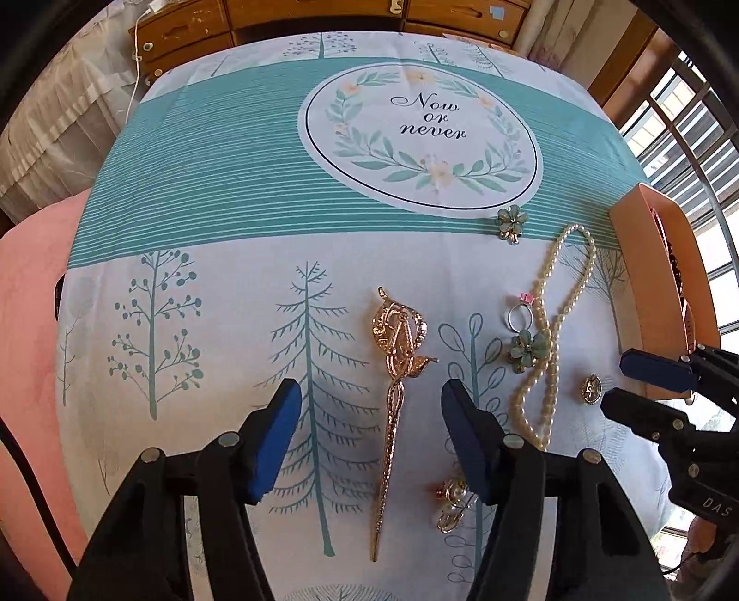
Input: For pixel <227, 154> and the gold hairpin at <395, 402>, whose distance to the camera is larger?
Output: pixel <227, 154>
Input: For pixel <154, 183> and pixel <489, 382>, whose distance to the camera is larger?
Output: pixel <154, 183>
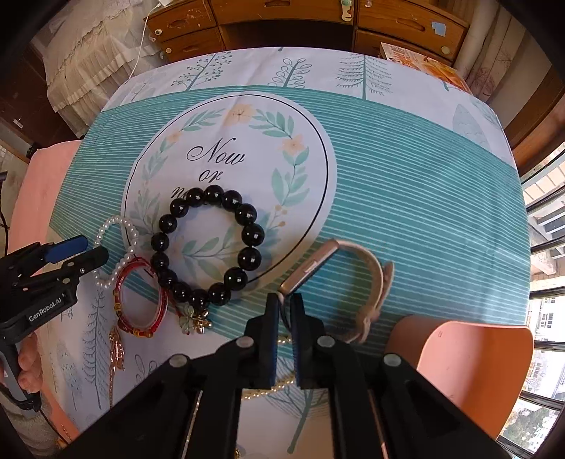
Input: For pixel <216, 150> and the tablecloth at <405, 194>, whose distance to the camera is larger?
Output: pixel <216, 150>
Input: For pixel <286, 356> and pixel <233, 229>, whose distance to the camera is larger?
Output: pixel <233, 229>
